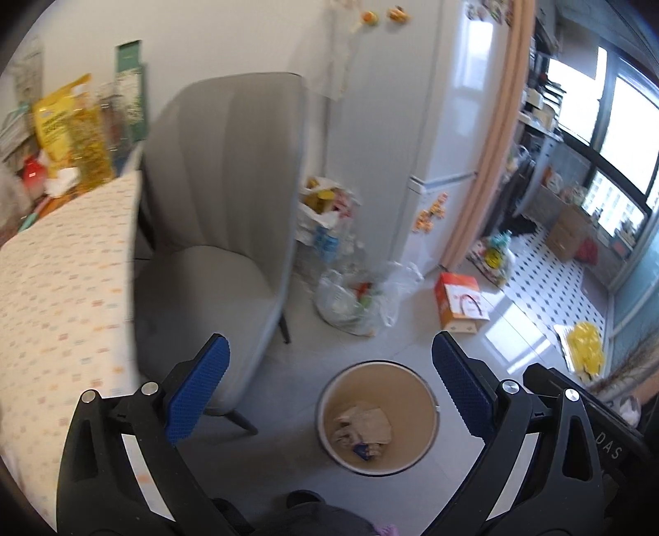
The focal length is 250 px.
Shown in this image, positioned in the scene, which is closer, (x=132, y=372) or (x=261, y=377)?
(x=132, y=372)

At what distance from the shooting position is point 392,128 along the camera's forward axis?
0.721 meters

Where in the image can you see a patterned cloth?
(62, 289)

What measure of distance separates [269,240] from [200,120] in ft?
1.199

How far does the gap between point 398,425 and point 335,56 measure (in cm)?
121.8

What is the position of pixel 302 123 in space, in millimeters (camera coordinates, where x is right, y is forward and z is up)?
(-49, 419, 261)

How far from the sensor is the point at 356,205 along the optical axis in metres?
1.033

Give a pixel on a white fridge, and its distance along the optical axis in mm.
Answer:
(445, 124), 600 mm

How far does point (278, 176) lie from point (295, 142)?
0.072 metres

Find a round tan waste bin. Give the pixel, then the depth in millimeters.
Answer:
(377,417), 586 millimeters

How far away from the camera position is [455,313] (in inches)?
37.45

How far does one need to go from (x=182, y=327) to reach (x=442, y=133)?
84.7 cm

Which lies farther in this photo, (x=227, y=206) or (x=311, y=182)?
(x=311, y=182)

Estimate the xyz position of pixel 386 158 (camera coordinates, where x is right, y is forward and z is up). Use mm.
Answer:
(196, 801, 362)

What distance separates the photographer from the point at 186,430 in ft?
0.200

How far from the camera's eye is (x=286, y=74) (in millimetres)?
429

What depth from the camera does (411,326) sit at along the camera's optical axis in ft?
3.382

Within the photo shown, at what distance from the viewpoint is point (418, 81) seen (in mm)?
559

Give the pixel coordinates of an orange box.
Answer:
[459,301]

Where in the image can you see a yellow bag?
(70, 128)

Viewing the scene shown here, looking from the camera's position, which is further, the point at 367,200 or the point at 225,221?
the point at 367,200

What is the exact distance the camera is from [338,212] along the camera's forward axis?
975mm

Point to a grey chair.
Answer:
[223, 206]
